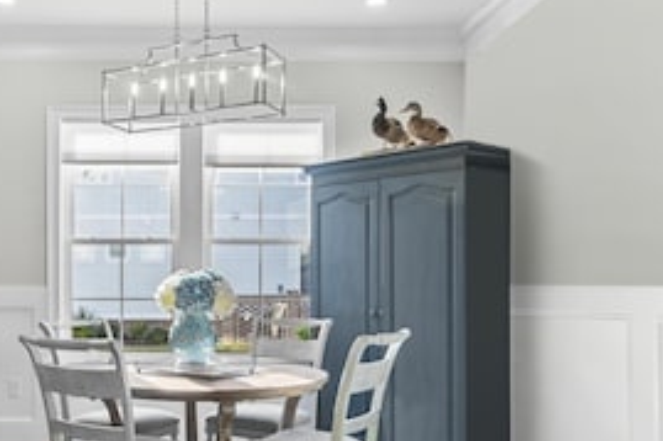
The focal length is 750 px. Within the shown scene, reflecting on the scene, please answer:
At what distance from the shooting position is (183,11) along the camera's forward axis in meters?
4.55

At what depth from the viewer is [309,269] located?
5.04 meters

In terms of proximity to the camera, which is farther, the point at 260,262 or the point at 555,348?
the point at 260,262

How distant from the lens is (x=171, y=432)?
11.3 feet

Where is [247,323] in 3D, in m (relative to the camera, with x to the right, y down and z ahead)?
(-0.57, 0.69, 4.92)

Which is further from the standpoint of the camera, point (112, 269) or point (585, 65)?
point (112, 269)

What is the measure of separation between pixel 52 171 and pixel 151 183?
66 centimetres

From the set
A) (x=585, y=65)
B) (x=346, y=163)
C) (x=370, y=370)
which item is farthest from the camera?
(x=346, y=163)

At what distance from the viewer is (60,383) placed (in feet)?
8.57

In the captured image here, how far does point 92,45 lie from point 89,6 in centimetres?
45

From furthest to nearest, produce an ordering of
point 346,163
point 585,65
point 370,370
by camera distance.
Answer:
point 346,163 > point 585,65 > point 370,370

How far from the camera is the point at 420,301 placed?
425cm

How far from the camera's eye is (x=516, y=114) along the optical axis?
4528 millimetres

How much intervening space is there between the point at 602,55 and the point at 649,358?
136 centimetres

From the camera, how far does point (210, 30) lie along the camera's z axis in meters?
4.84

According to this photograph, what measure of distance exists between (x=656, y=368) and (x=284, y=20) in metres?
2.94

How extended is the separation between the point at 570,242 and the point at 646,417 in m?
0.95

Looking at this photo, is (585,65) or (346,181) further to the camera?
(346,181)

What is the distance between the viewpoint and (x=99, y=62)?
4.83 meters

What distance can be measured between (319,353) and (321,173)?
53.6 inches

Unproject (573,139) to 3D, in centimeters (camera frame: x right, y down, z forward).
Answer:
(113, -38, 392)

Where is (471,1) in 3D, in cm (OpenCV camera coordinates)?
(78, -128, 476)

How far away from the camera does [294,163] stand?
509 centimetres
